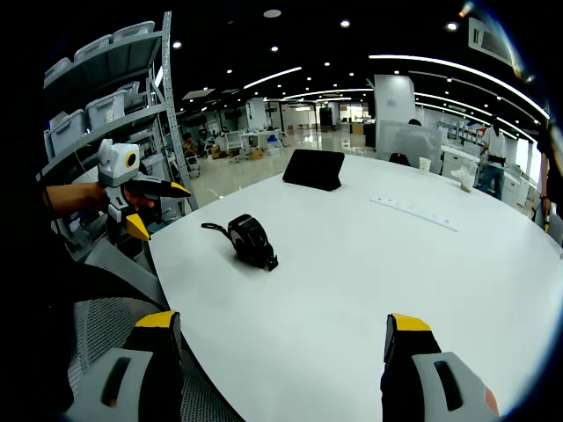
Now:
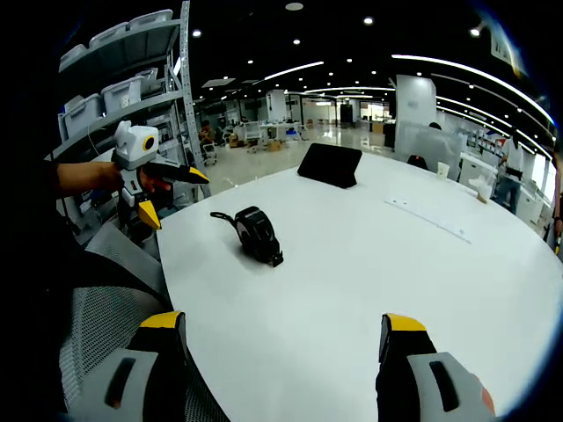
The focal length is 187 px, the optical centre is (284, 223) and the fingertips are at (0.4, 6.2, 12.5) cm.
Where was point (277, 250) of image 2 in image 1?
[271, 254]
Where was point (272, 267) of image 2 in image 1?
[268, 271]
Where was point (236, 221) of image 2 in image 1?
[229, 230]
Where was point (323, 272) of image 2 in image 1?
[317, 272]
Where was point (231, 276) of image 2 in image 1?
[228, 283]
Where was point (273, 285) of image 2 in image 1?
[270, 289]
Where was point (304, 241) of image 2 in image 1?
[297, 244]
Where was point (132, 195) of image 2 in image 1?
[119, 210]
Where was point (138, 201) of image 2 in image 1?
[125, 215]
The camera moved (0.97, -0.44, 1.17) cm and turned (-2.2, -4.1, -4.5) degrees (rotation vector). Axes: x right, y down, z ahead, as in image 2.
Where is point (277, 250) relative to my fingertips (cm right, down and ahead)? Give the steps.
In image 1: (271, 254)
Lens distortion: small
With the camera's turn undone = (271, 254) rotated by (2.2, 4.1, 4.5) degrees = (282, 246)
Shift in x = 282 − 277 = 5 px, too small to triangulate
Estimated depth ≈ 32.8 cm
Right of the camera = (x − centre x) × depth / focal length = (277 − 284) × 32.8 / 187 = -1.2 cm
Down from the camera = (y − centre y) × depth / focal length = (250 − 223) × 32.8 / 187 = 4.7 cm
Offset = (right, down, depth) − fingertips = (-1.2, 4.7, 32.8) − (0.4, 6.2, 12.5) = (-1.6, -1.5, 20.3) cm
Between the fingers? no
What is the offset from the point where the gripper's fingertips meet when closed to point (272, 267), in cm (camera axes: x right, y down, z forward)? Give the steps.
In image 1: (268, 271)
Lens distortion: small
With the camera's turn undone = (268, 271) rotated by (2.2, 4.1, 4.5) degrees = (278, 262)
Shift in x = 278 − 272 = 6 px, too small to triangulate
Estimated depth ≈ 32.3 cm
Right of the camera ≈ -2.1 cm
Down from the camera ≈ 7.9 cm
Offset = (right, down, depth) − fingertips = (-2.1, 7.9, 32.3) − (0.4, 6.2, 12.5) = (-2.5, 1.7, 19.8) cm
Between the fingers? no
